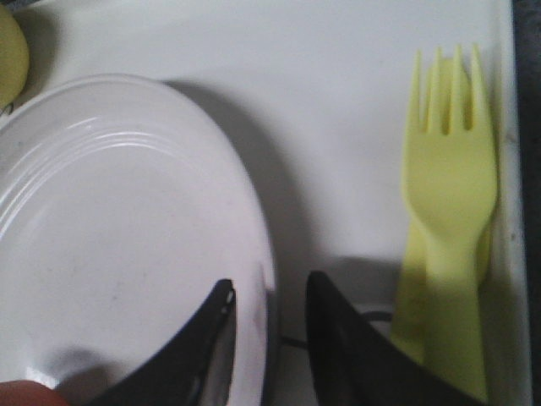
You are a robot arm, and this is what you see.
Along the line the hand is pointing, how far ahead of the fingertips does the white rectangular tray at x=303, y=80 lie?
6.5 cm
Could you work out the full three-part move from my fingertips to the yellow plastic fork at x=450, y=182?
right by 4.7 cm, then up by 3.3 cm, then forward by 1.1 cm
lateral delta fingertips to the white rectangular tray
right by 1.0 cm
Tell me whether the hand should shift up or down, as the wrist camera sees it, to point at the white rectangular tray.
up
